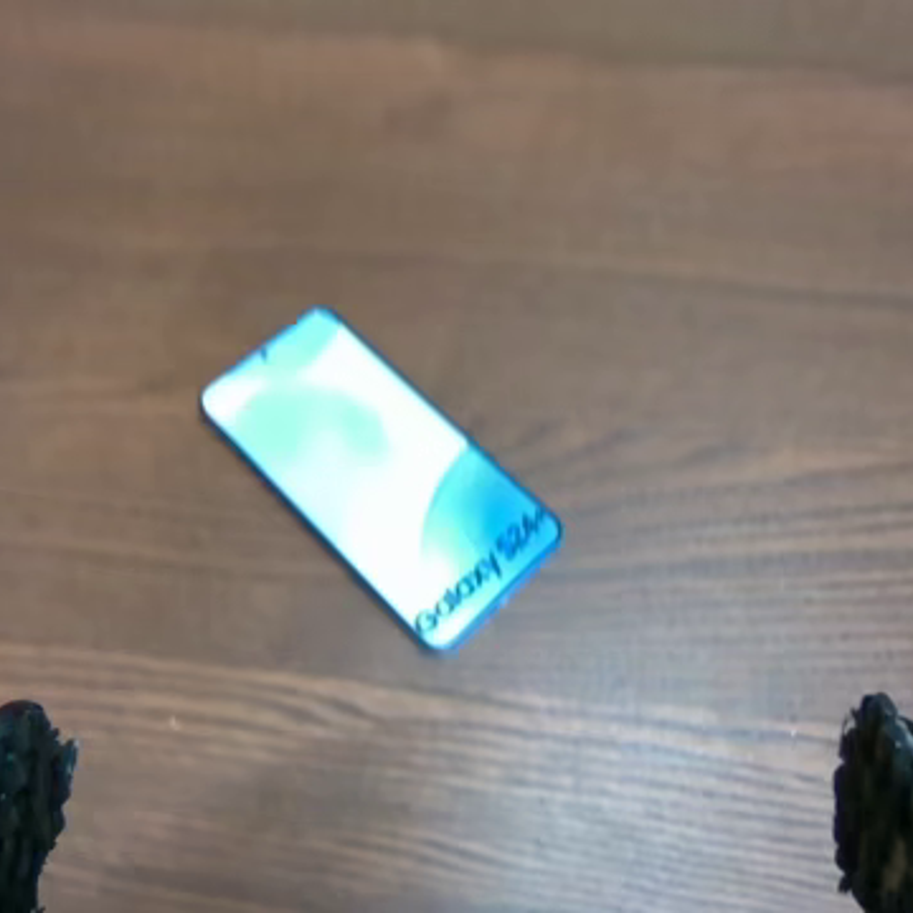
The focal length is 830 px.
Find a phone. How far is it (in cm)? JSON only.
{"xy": [412, 503], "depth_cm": 34.2}
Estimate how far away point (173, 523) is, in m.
0.345
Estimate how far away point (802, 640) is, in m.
0.326
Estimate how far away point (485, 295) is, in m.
0.402
